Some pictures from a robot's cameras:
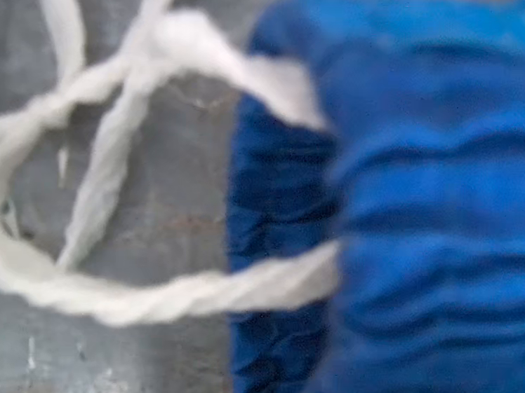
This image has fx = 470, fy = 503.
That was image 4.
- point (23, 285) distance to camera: 8.1 centimeters.
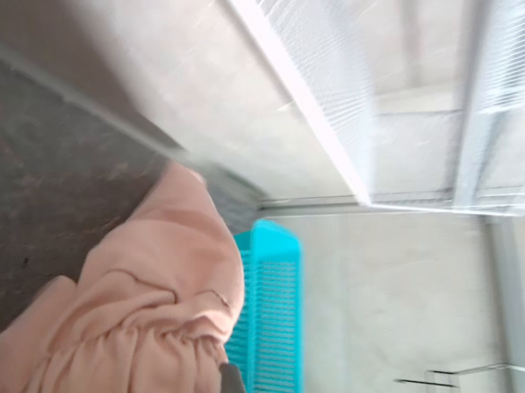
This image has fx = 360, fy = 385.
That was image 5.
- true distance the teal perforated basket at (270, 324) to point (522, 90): 56.1 centimeters.
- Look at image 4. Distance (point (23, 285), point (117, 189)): 2.1 centimeters.
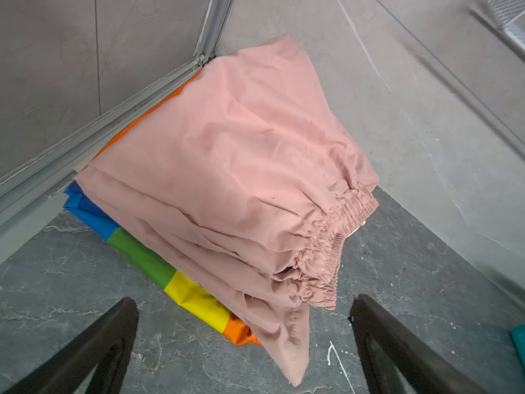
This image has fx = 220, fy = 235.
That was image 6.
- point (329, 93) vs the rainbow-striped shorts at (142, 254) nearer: The rainbow-striped shorts at (142, 254).
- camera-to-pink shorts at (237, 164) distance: 22.6 centimeters.
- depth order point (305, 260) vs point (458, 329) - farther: Point (458, 329).
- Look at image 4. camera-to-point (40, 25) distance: 7.7 centimeters.
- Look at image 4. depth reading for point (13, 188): 8.0 centimeters.
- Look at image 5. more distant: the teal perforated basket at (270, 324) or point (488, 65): The teal perforated basket at (270, 324).
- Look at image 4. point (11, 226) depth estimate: 8.1 centimeters.
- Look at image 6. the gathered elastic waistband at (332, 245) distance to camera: 24.0 centimeters.
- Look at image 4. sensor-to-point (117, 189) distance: 8.0 centimeters.
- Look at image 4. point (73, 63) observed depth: 7.8 centimeters.
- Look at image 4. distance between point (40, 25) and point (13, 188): 2.3 centimeters.
